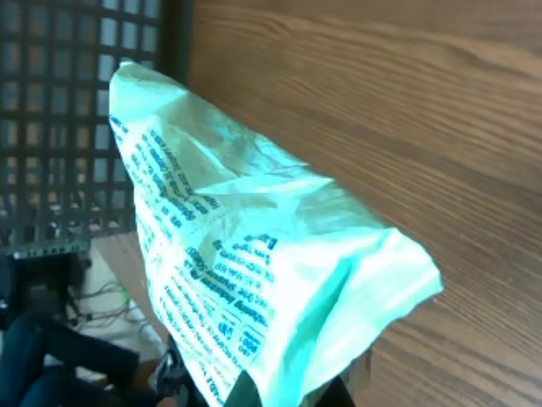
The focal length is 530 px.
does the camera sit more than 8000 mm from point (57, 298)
No
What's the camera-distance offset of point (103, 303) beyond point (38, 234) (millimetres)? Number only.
2846
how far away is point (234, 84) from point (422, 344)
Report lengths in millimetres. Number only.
319
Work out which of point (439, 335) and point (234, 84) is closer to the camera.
point (439, 335)
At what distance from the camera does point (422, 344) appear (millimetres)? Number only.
346
